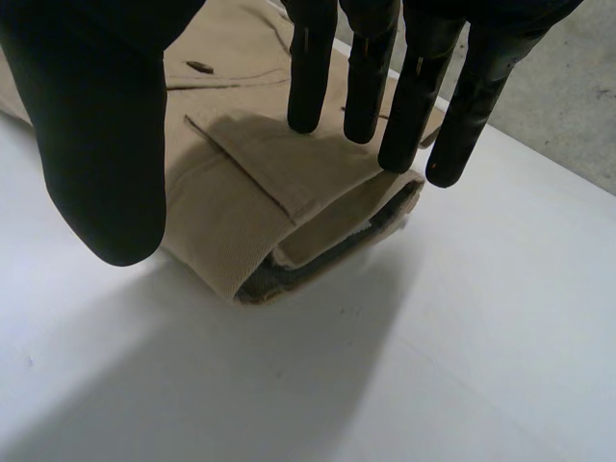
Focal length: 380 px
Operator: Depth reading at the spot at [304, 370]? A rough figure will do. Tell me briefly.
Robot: Estimated at 20 cm.
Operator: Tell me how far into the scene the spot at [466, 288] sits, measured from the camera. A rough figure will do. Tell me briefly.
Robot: 32 cm from the camera.
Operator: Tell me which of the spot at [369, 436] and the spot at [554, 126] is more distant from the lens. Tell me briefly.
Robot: The spot at [554, 126], I'd say.
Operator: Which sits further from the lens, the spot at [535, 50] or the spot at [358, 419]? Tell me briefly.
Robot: The more distant is the spot at [535, 50].
